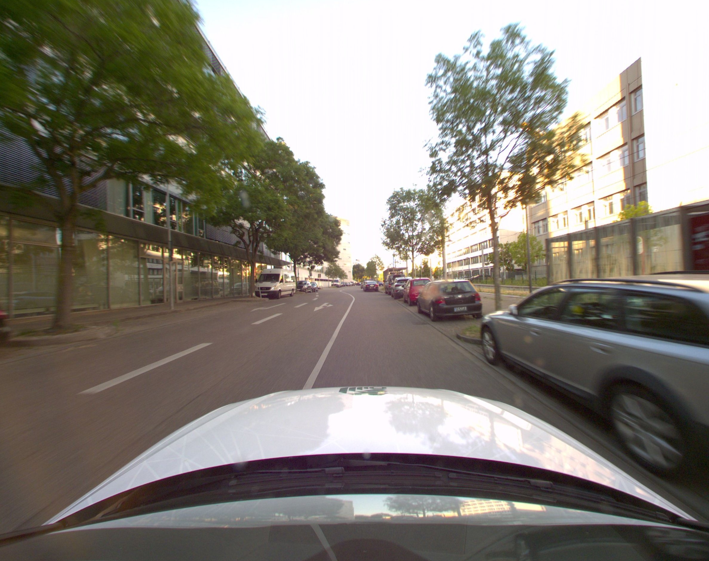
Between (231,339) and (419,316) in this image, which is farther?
(419,316)

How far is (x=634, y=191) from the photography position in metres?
28.1

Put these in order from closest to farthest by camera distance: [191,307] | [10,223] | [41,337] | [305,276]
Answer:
[41,337]
[10,223]
[191,307]
[305,276]

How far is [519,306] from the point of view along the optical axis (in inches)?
172

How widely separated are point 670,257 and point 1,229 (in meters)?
20.7

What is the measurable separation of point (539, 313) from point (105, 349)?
8.66 m

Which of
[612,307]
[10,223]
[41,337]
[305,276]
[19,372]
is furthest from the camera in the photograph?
[305,276]

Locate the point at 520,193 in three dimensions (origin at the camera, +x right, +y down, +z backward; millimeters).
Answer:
(3691, -1907, -6335)

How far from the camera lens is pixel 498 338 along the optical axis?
15.4 ft

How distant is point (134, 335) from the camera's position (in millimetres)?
8305

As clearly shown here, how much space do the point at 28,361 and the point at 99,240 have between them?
33.3 ft

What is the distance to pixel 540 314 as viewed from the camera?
146 inches

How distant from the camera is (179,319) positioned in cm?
1160

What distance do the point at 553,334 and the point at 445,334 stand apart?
4707 mm

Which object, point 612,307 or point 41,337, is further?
point 41,337

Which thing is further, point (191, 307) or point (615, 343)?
point (191, 307)

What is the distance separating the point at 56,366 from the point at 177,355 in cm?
194

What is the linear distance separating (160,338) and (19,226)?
8.49 meters

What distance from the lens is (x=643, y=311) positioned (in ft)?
7.59

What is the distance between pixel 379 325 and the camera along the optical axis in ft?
31.0

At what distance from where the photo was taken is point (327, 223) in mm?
32427

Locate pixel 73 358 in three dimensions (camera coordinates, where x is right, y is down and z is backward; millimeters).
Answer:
(-5611, 1541, -5908)

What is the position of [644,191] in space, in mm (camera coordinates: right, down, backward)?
(28792, -8646, -28112)
